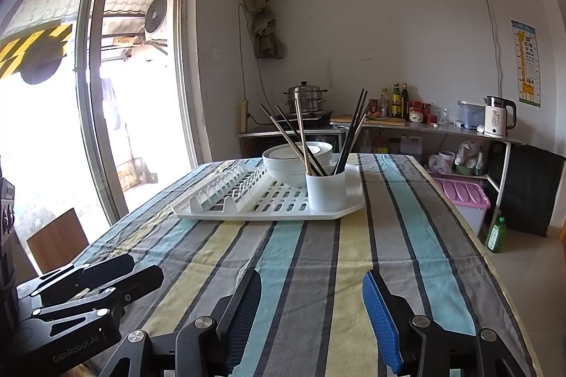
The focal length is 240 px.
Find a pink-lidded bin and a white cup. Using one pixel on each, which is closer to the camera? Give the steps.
Pink-lidded bin: pixel (468, 197), depth ≈ 123.7 cm
White cup: pixel (325, 192), depth ≈ 37.9 cm
Comparison: 37.9 < 123.7
Closer: white cup
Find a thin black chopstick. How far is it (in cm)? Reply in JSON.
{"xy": [319, 167], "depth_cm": 41.8}
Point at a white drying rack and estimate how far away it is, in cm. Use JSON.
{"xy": [230, 187], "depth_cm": 54.2}
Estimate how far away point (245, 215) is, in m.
0.39
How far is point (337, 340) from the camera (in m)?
0.20
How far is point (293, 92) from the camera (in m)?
1.43
